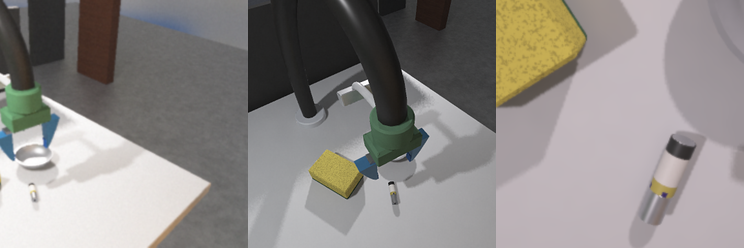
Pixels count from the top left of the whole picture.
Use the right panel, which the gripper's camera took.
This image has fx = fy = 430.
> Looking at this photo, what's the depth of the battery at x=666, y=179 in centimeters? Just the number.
22.3
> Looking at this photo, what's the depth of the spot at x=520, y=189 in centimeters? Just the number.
24.4
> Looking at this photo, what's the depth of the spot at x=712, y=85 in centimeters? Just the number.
21.9
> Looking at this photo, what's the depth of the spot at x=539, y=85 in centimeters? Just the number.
22.3
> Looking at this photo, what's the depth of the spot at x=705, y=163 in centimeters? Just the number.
23.4
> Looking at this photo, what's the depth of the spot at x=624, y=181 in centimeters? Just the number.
24.0
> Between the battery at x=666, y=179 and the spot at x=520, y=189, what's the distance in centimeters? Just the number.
8.2
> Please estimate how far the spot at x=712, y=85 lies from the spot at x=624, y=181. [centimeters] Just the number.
7.2
